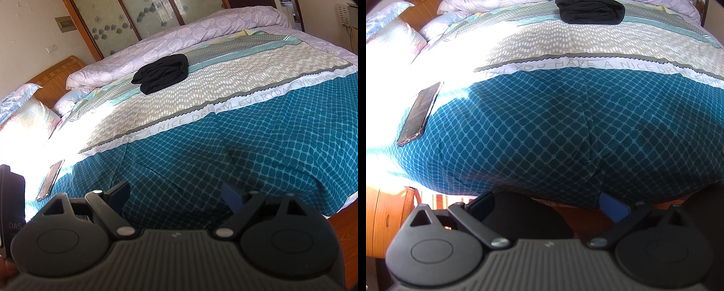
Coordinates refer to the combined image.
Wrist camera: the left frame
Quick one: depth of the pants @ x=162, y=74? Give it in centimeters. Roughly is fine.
55 cm

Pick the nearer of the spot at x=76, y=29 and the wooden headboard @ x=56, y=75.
The wooden headboard @ x=56, y=75

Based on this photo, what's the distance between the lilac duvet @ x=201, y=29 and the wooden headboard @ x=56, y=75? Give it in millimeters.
1436 mm

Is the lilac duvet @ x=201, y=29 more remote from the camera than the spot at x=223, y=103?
Yes

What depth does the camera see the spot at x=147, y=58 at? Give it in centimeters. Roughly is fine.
104 cm

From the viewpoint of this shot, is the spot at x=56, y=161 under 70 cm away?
Yes

